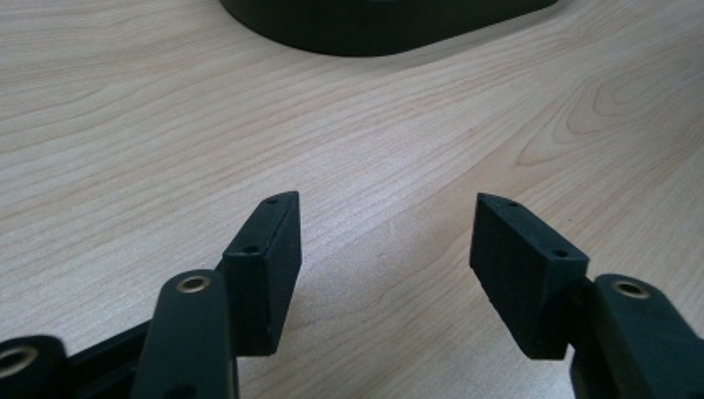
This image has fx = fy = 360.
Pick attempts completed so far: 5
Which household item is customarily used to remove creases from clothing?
An iron
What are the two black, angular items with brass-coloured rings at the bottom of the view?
They are the fingers of a gripper.
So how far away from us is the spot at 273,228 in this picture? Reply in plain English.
The estimated depth of the spot at 273,228 from the camera is 8.0 centimeters.
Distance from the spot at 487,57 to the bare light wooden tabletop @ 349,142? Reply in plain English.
The actual distance between the bare light wooden tabletop @ 349,142 and the spot at 487,57 is close to 11.8 centimeters.
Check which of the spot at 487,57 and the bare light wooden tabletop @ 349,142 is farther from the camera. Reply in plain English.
Of the spot at 487,57 and the bare light wooden tabletop @ 349,142, the one sitting further away is the spot at 487,57.
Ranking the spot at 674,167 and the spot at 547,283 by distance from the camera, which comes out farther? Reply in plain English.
Comparing the spot at 674,167 with the spot at 547,283, the object at greater depth is the spot at 674,167.
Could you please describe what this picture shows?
The picture shows two black gripper fingers held open above a pale wood-grain surface, with part of a dark, rounded object visible at the top edge.
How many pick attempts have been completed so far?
5 pick attempts
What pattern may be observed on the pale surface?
The surface bears a wood-grain pattern of fine, curving lines.
